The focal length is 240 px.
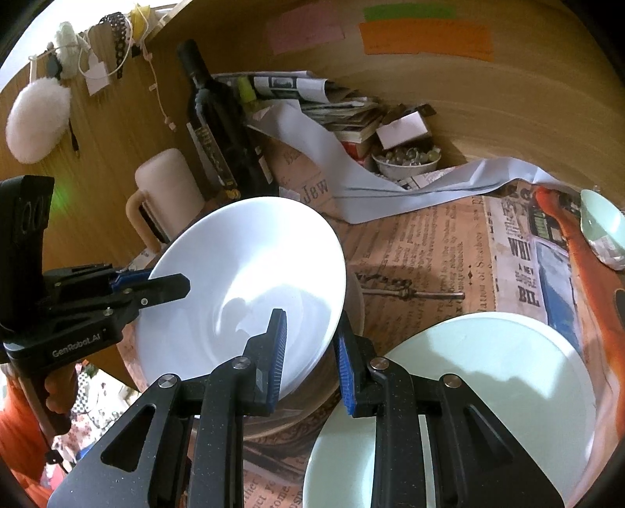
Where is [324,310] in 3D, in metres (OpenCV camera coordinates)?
(0.011, 0.031, 0.142)

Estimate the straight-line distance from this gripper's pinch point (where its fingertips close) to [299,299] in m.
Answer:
0.04

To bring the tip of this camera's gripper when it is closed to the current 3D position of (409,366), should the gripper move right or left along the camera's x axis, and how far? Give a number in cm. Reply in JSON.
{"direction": "right", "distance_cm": 5.9}

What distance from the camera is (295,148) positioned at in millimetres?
299

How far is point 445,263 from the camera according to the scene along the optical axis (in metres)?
0.21

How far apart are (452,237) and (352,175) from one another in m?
0.16

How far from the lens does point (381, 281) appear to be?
21.5 centimetres

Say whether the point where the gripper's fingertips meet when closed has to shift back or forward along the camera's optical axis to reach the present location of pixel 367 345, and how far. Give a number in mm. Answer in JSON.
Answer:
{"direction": "back", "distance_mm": 38}

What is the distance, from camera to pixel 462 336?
0.399 feet

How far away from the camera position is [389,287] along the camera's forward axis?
207 millimetres

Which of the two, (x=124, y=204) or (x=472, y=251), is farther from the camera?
(x=124, y=204)

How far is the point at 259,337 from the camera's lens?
0.09m

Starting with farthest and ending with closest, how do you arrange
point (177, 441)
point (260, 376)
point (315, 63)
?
point (315, 63) > point (260, 376) > point (177, 441)

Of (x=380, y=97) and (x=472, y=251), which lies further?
(x=380, y=97)

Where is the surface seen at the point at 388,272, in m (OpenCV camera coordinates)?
(0.079, 0.013, 0.220)

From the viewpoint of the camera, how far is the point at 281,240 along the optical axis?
0.17 m

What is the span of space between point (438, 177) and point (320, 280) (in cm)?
24.3

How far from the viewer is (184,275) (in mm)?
170

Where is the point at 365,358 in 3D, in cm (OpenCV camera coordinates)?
(2.2, 3.7, 8.2)

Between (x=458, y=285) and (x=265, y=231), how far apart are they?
0.17 meters

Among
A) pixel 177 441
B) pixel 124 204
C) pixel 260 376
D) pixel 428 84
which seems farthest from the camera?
pixel 124 204

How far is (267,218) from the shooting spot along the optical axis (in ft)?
0.55

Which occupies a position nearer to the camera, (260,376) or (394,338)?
(260,376)

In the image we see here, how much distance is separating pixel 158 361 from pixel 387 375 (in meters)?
0.14

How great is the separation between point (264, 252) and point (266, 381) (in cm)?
11.8

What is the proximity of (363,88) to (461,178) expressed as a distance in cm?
22.0

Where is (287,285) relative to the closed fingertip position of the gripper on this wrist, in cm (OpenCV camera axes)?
(-1.4, -1.7, 4.1)
